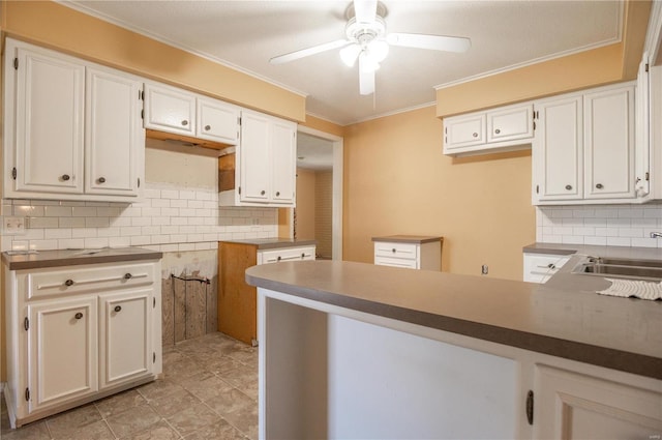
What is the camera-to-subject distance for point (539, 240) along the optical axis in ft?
10.3

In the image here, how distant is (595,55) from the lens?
2.63 m

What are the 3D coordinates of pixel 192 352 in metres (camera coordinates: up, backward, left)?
(-1.15, -2.89, 1.20)

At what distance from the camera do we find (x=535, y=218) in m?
3.21

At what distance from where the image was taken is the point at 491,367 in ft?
2.99

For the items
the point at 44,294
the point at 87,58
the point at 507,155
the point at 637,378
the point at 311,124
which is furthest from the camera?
the point at 311,124

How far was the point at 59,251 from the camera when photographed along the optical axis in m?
2.31

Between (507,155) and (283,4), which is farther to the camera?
(507,155)

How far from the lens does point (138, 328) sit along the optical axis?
2.25 meters

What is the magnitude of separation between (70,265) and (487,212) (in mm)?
3563

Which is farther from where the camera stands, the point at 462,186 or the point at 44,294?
the point at 462,186

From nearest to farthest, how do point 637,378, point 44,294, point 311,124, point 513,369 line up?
point 637,378 → point 513,369 → point 44,294 → point 311,124

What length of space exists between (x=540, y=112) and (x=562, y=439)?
116 inches

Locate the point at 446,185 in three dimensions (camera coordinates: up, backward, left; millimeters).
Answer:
(391, -3830, -1321)

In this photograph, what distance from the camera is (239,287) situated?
3.16 metres

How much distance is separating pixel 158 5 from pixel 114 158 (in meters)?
1.07

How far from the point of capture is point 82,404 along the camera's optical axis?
6.68ft

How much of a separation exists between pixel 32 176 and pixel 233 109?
160cm

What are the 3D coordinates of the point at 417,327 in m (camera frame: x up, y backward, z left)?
(-0.27, -0.85, -0.22)

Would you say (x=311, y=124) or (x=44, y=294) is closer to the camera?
(x=44, y=294)

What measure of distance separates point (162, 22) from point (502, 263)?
3.62m

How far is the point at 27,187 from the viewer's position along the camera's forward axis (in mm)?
2047

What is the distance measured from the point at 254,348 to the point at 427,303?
8.19ft
